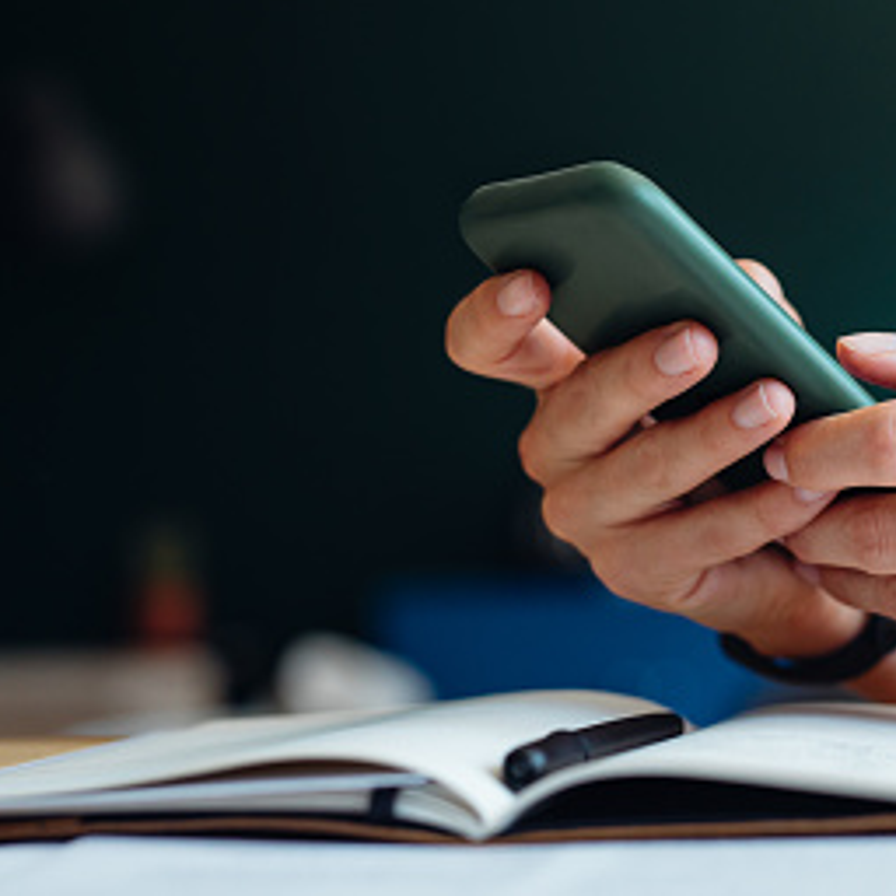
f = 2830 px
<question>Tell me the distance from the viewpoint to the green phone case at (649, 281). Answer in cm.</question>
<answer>About 81.7 centimetres.</answer>
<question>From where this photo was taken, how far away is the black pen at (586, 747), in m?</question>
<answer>Looks like 0.809 metres.</answer>
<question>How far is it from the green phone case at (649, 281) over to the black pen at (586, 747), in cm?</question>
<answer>Best guess: 13.5 centimetres.</answer>
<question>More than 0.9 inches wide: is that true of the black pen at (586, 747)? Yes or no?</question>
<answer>no</answer>
